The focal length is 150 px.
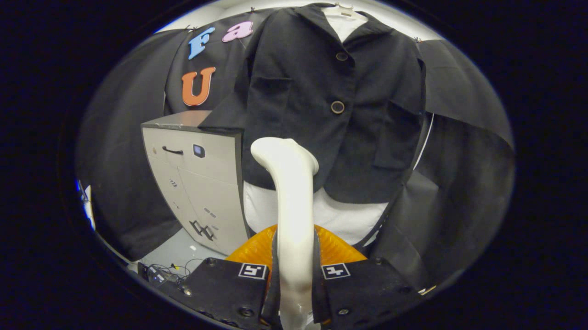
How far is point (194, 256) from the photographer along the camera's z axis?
75.7cm

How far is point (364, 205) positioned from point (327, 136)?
0.213 metres

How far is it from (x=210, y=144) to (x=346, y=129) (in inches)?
12.16

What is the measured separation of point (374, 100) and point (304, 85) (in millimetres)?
134

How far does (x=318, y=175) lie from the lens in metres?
0.284

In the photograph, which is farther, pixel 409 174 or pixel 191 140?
pixel 409 174

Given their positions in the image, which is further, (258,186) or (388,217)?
(388,217)

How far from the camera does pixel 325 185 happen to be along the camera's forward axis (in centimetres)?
30.5

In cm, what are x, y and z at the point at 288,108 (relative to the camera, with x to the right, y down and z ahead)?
(-1.8, -12.1, 24.6)

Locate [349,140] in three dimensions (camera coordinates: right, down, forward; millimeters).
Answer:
(98, -57, 264)

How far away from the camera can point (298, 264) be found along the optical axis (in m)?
0.078

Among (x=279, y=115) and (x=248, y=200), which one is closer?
(x=279, y=115)

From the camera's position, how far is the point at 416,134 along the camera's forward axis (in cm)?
23.1

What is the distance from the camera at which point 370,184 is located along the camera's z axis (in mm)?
292

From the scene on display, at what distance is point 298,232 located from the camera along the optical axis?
98mm

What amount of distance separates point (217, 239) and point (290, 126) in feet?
2.578

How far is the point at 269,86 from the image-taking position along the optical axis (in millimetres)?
230
